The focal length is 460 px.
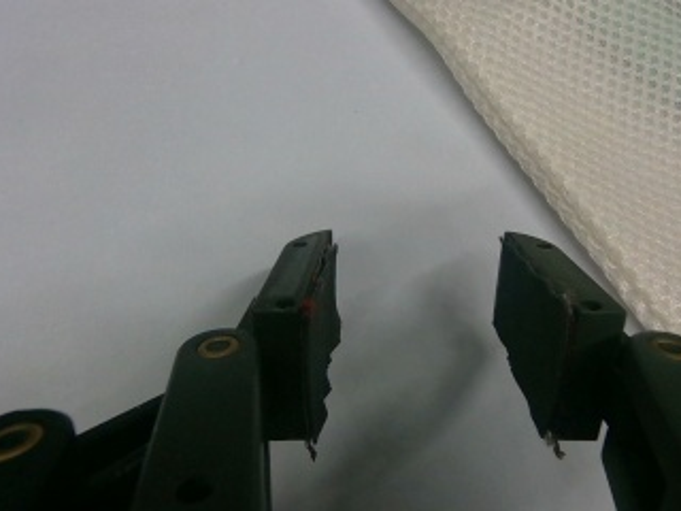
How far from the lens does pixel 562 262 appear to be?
3.24 inches

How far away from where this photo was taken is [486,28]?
0.487ft

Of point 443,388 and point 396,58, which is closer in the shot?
point 443,388

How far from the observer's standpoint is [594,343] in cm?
6.8

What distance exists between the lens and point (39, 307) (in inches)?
4.74

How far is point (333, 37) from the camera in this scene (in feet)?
0.525

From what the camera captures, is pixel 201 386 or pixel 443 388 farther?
pixel 443 388

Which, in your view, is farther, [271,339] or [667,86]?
[667,86]

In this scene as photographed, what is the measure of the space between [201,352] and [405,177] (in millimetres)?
85

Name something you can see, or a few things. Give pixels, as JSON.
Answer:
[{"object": "mesh bag", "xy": [669, 118]}]

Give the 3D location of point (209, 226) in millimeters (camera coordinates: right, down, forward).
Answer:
(-35, -8, 129)

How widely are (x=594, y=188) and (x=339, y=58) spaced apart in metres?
0.092

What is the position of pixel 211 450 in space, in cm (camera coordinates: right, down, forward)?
(-1.4, 2.2, 5.3)

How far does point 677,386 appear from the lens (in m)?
0.057

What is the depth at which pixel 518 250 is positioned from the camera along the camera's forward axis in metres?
0.089

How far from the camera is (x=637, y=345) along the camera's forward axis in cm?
6.5

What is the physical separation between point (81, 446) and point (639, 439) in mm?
74
